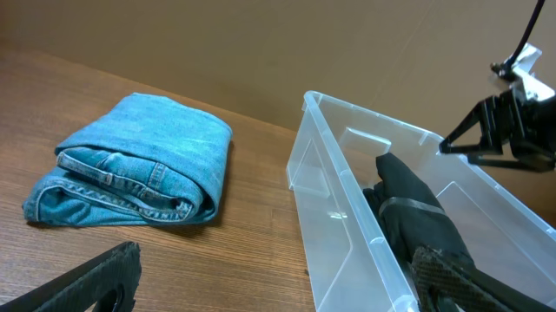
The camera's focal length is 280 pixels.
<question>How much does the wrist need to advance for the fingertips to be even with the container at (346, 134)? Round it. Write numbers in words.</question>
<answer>Thirty-eight centimetres</answer>
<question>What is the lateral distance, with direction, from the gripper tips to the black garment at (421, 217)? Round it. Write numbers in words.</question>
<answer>Right by fifteen centimetres</answer>
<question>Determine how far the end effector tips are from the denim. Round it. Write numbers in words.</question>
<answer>Twenty-four centimetres</answer>
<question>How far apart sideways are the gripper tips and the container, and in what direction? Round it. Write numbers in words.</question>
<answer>Right by eleven centimetres</answer>
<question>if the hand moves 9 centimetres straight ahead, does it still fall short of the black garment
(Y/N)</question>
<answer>Y</answer>
